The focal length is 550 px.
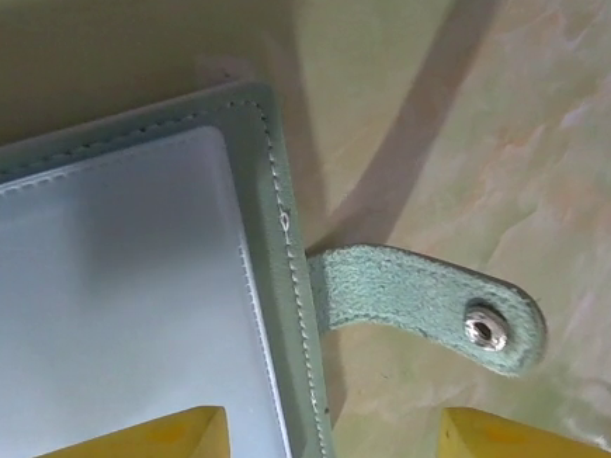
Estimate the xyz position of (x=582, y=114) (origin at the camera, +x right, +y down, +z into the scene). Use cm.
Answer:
(9.2, -3.8, 17.8)

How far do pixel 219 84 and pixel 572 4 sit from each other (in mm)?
116

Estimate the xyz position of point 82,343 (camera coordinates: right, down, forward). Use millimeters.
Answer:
(-36, 19, 90)

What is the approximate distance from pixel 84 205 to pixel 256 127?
0.110 feet

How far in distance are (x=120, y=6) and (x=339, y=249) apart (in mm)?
67

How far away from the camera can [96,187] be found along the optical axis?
8.5cm

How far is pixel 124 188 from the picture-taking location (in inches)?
3.43

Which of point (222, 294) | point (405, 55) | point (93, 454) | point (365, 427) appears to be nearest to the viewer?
point (93, 454)

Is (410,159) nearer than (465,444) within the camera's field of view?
No

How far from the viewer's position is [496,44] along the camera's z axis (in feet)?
0.47

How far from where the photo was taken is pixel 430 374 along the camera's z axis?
0.554 ft

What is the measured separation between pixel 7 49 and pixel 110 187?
2.4cm

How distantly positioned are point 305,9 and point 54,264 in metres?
0.07

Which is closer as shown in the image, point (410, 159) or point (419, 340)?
point (410, 159)

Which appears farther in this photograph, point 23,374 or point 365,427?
point 365,427

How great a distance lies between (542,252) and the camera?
0.620ft

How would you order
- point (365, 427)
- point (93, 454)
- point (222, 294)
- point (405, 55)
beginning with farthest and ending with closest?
point (365, 427)
point (405, 55)
point (222, 294)
point (93, 454)

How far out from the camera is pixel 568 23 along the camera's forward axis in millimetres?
158

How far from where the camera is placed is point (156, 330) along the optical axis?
0.320 ft

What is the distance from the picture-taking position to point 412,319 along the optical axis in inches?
4.90

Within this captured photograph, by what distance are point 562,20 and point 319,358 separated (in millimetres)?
119

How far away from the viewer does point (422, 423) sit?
0.17 metres

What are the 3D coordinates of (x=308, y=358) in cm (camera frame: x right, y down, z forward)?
(0.1, 2.9, 12.3)
